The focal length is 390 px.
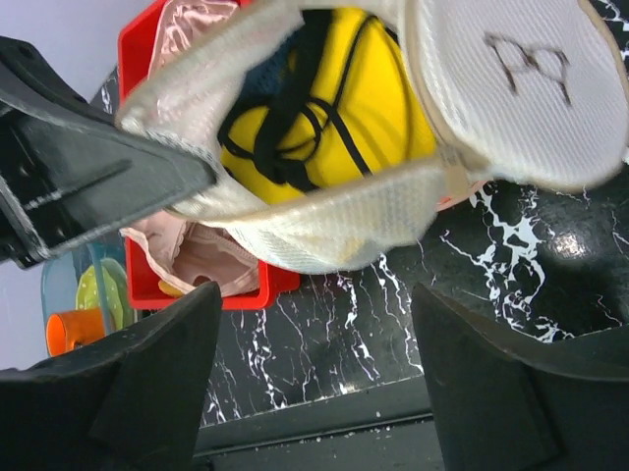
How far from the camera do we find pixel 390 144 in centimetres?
20.5

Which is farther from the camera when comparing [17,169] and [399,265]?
[399,265]

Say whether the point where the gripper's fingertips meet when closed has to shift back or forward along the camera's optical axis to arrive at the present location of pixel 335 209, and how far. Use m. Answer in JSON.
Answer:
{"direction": "forward", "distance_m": 0.024}

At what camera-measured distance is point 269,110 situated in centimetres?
21.7

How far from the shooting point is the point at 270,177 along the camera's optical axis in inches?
8.95

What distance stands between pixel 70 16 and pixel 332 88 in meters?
0.678

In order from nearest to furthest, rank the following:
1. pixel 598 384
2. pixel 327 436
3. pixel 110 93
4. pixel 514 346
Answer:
pixel 598 384
pixel 514 346
pixel 327 436
pixel 110 93

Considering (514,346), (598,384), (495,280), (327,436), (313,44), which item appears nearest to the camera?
(598,384)

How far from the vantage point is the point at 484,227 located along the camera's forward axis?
35.4 cm

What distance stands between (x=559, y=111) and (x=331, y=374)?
14.32 inches

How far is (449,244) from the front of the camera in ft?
1.221

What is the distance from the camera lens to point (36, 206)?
0.167 meters

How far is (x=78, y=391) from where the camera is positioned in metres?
0.060

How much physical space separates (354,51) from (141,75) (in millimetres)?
531

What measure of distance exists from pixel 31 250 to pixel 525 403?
0.196 m

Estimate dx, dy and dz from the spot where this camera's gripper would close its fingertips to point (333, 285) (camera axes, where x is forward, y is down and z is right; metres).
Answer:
(0.302, 0.034, 0.020)

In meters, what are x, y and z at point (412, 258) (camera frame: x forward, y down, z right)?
(0.395, 0.019, 0.096)

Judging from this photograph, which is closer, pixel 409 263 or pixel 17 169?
pixel 17 169

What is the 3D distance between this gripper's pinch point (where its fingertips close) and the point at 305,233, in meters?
0.037

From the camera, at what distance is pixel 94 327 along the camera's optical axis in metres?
0.662

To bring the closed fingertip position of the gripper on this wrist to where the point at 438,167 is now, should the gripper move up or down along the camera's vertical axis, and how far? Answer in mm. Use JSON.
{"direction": "up", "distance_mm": 52}

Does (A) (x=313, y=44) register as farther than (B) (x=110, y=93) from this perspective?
No

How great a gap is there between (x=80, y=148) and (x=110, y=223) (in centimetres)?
3.5

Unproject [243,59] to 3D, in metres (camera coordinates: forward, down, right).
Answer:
(0.180, -0.085, -0.035)

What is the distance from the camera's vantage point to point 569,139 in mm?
176

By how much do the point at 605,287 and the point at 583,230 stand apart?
1.87 inches

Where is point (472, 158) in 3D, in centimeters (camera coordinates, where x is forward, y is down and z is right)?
(17.2, -3.7, 6.9)
